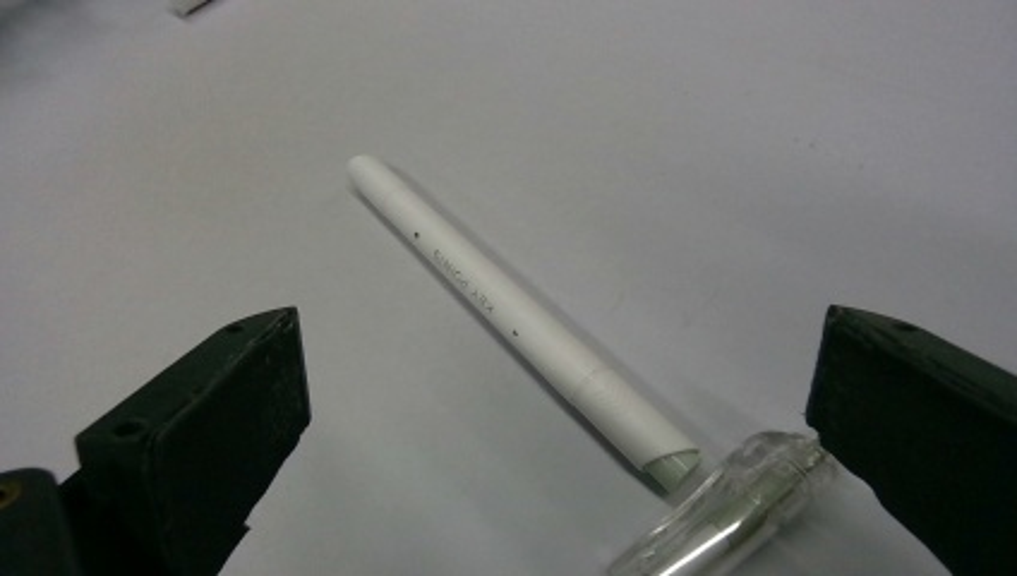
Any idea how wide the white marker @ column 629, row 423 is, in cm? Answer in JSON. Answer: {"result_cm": 1.2}
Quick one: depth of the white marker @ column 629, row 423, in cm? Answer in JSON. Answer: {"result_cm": 11.9}
